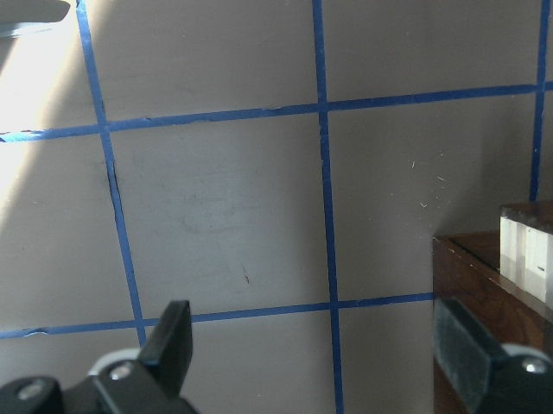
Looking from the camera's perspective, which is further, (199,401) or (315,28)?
(199,401)

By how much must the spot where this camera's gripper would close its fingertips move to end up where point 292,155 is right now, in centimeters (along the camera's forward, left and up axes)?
(29.1, 0.2, 9.5)

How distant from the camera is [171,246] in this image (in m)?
0.472

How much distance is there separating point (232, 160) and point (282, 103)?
0.083 m

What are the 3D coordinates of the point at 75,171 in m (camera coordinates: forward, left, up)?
(0.448, 0.231, 0.038)

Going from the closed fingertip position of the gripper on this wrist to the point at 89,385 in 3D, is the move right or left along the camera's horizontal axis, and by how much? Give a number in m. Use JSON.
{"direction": "left", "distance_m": 0.058}

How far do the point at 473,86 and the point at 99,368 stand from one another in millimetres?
455

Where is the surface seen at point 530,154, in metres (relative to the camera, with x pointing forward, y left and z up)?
(0.458, -0.280, 0.058)

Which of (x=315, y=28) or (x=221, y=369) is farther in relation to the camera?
(x=221, y=369)

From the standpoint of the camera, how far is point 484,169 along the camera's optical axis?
46.1 centimetres

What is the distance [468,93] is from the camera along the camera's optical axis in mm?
440

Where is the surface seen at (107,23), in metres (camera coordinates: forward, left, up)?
(0.413, 0.181, 0.187)

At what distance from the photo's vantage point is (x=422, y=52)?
0.429m

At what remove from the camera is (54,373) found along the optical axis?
0.508 m

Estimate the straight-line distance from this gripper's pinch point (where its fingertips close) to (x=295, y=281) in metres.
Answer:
0.332

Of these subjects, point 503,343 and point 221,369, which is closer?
point 503,343

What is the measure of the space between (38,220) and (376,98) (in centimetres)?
40.4

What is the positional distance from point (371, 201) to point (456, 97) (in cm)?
14.5

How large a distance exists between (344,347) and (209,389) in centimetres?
18.2

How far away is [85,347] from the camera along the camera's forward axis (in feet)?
1.641

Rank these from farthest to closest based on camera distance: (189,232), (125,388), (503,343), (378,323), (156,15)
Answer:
(378,323) > (189,232) > (156,15) > (503,343) > (125,388)

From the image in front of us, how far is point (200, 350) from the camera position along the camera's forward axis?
0.505 metres

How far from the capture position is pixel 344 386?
52.4 centimetres

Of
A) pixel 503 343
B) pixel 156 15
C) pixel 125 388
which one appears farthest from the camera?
pixel 156 15

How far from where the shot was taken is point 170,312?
5.16 inches

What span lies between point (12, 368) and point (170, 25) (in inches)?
18.12

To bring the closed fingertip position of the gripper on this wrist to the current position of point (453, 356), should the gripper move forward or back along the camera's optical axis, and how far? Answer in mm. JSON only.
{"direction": "back", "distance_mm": 34}
